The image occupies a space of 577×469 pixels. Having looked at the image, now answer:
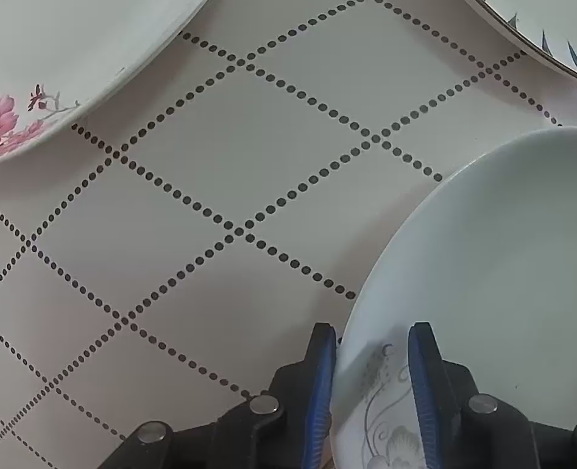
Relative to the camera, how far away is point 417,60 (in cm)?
13.2

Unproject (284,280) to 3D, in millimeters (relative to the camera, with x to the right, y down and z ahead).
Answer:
(-2, 17, 136)

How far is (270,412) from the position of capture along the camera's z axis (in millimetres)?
77

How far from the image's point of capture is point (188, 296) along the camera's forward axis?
138mm

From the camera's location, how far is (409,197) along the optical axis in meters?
0.134

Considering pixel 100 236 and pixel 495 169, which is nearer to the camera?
pixel 495 169

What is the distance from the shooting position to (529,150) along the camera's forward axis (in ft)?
0.353

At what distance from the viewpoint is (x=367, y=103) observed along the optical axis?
0.133 meters

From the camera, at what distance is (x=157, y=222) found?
5.42 inches

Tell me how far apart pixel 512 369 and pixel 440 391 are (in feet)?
0.266

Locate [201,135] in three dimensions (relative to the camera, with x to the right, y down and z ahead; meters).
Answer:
(-0.034, -0.037, 0.136)

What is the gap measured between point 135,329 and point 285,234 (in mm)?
73

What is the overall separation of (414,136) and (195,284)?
100 millimetres

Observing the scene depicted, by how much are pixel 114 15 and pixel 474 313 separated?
202 millimetres

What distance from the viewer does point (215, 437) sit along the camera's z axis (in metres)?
0.071

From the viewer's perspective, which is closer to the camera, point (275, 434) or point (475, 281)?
point (275, 434)

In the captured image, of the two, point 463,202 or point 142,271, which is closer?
point 463,202

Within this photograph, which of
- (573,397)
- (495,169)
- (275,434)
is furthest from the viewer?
(573,397)

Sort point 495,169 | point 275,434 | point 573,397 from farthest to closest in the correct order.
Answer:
point 573,397
point 495,169
point 275,434

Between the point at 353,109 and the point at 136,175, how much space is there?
0.087 m

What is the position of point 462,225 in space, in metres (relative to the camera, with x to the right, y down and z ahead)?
(0.058, -0.003, 0.116)

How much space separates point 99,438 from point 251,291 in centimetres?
10.9

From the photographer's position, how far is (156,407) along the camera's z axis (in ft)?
0.459
